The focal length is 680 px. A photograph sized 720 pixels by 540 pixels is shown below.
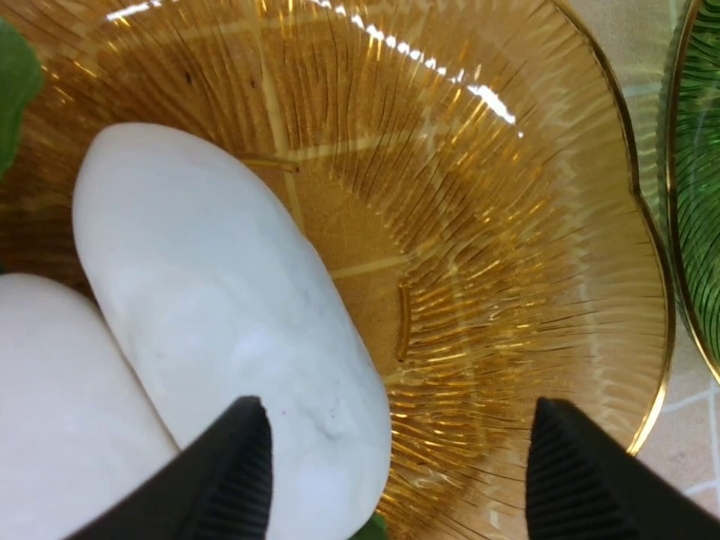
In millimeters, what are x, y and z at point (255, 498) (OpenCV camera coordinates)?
(-16, 35, 104)

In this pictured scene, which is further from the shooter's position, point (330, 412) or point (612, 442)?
point (330, 412)

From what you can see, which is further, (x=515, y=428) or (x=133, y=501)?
(x=515, y=428)

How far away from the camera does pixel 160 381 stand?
0.519 feet

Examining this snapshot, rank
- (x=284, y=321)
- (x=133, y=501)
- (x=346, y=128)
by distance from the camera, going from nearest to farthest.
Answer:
(x=133, y=501)
(x=284, y=321)
(x=346, y=128)

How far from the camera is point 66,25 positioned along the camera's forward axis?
7.28 inches

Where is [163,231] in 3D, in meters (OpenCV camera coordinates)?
(-0.045, -0.009, 0.159)

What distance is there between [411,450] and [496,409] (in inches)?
1.25

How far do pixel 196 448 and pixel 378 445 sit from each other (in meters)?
0.092

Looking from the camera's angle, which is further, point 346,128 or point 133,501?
point 346,128

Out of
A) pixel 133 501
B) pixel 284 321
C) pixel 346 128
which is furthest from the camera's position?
pixel 346 128

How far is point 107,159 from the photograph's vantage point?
0.164m

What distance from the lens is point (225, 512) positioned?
0.292 ft

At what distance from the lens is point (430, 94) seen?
0.206m

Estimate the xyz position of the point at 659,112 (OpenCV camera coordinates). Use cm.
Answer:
(10.3, -5.4, 23.0)

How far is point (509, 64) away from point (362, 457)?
119 mm

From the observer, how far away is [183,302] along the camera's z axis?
155 mm

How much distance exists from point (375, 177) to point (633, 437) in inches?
4.58

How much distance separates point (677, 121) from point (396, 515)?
163 millimetres

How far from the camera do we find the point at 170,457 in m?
0.163

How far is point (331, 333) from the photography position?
0.567 ft

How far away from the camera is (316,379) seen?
16.7 cm

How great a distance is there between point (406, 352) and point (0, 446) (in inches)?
4.60
